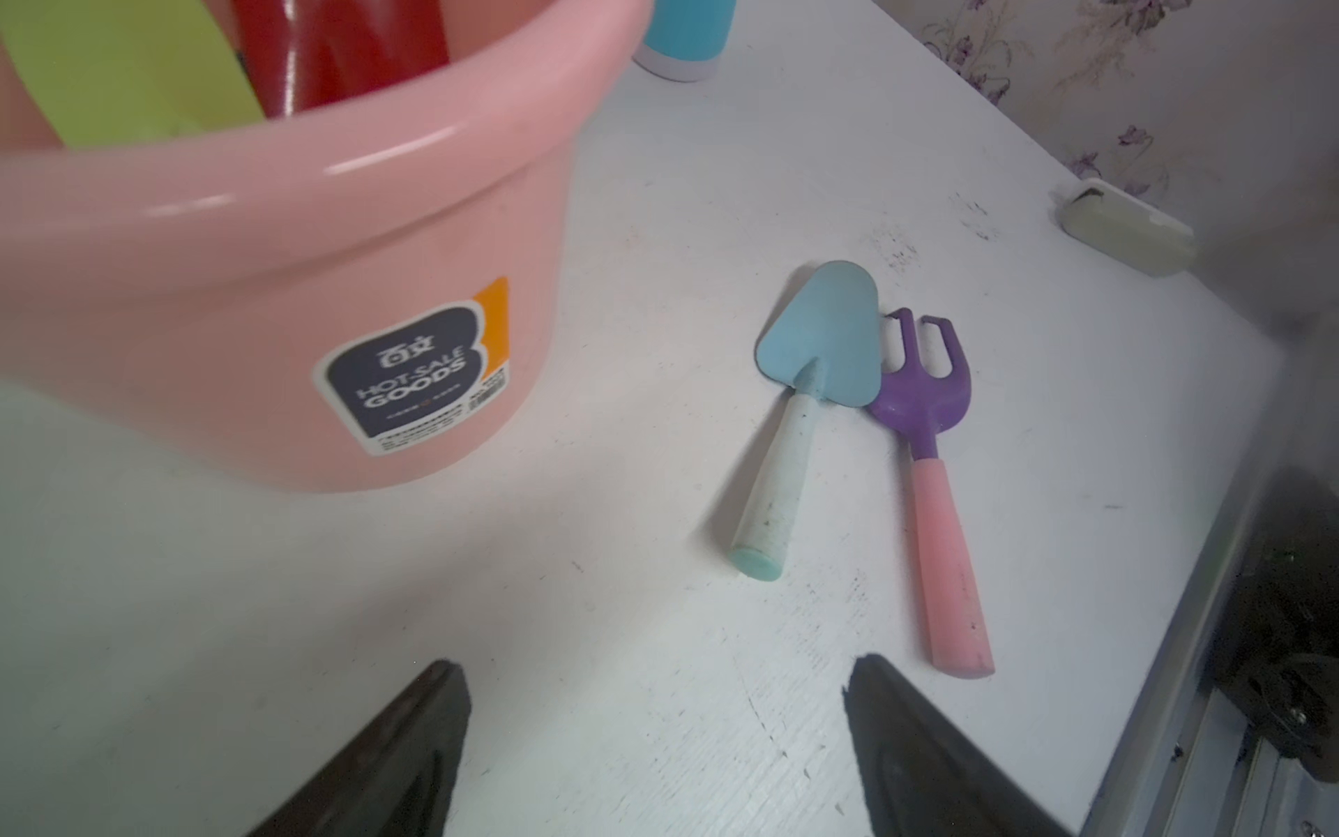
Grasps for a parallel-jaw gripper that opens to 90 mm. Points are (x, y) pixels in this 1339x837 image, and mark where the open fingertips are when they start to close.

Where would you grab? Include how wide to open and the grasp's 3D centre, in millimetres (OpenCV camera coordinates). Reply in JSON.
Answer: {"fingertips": [[761, 405], [828, 428]], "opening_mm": 41, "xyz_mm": [77, 2, 272]}

